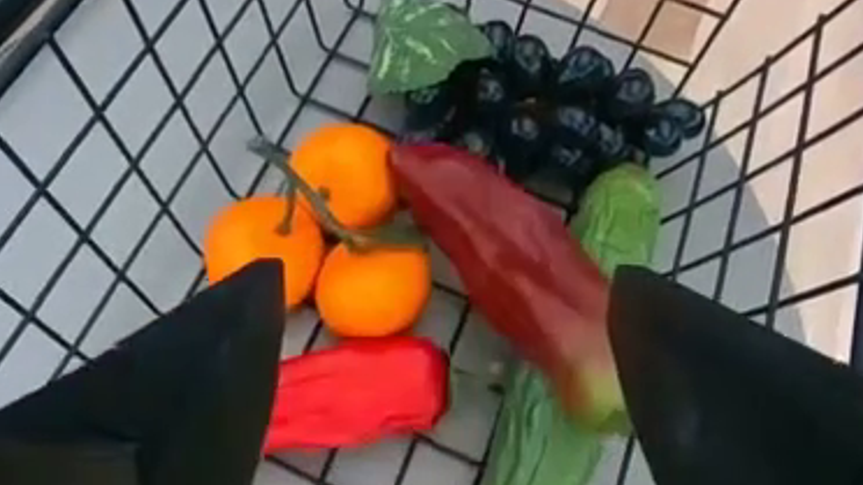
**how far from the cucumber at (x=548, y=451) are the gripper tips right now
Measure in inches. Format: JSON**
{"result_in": 6.7}

